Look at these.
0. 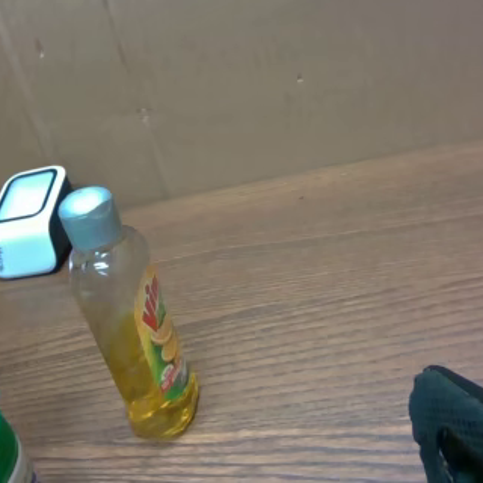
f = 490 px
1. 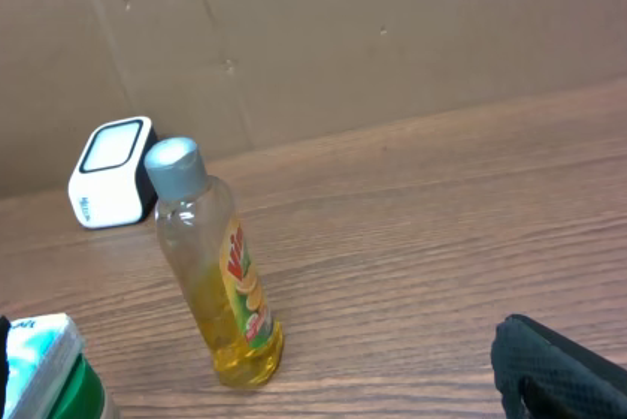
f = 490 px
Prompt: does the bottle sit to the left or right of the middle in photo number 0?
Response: left

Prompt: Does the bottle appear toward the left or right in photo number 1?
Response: left

